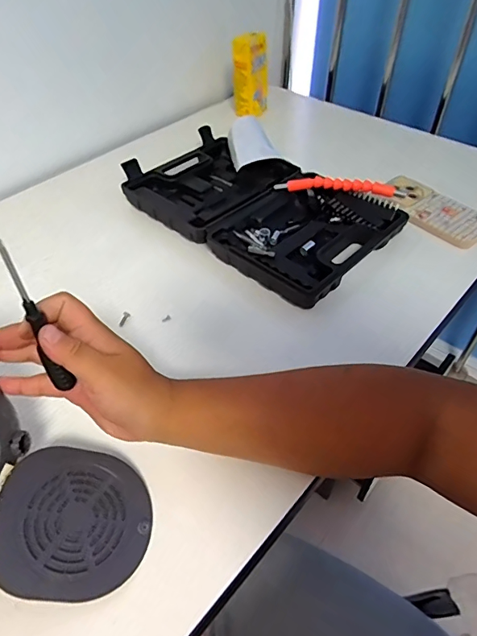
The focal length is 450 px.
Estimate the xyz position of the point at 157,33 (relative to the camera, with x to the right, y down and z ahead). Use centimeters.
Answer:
(-19.4, -68.4, 108.4)

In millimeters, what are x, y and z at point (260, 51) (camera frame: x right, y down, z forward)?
(40, -481, 812)

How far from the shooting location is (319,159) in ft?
3.601

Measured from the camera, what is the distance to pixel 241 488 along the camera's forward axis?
35.7cm

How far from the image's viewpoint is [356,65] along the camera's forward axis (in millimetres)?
1030

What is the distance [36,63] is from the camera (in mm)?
1119

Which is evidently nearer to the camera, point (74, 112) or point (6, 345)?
point (6, 345)

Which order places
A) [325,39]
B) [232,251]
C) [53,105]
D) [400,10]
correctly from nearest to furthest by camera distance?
[232,251]
[400,10]
[325,39]
[53,105]

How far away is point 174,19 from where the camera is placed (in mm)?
1056

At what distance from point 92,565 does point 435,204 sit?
2.014ft

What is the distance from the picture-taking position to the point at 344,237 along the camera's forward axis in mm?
574

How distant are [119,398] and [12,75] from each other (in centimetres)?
116.0

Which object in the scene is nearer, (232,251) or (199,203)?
(232,251)

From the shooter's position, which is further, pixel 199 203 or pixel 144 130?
pixel 144 130

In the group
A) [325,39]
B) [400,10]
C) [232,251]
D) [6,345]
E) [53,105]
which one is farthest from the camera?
[53,105]

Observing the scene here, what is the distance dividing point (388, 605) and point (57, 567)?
359mm

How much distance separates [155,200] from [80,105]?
82.1cm

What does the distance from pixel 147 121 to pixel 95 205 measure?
27.18 inches

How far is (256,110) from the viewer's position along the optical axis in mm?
883

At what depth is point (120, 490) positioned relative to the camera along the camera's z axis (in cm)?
35.5

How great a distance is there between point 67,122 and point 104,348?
1.160m

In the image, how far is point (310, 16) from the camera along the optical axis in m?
1.053

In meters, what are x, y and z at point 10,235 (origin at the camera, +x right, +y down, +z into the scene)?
(-0.323, -0.117, 0.639)
